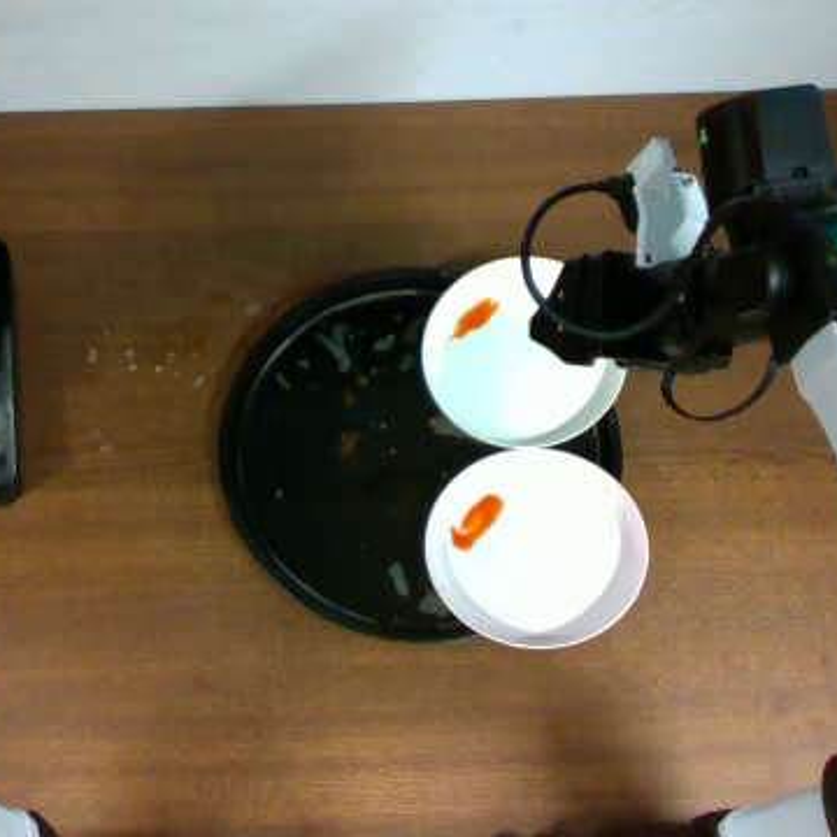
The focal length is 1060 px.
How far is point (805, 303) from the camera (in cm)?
48.0
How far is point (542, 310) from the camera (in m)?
0.71
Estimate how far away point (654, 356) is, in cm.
64.2
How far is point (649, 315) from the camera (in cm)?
62.6
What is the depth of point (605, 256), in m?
0.63
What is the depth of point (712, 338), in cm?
59.9
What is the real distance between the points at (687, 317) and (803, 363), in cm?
11.2
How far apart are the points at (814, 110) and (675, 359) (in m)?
0.17
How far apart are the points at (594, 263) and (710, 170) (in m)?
0.09
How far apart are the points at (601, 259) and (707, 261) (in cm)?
6.4
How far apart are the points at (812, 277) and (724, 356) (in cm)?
19.9
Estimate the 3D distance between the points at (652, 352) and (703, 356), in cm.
4.1
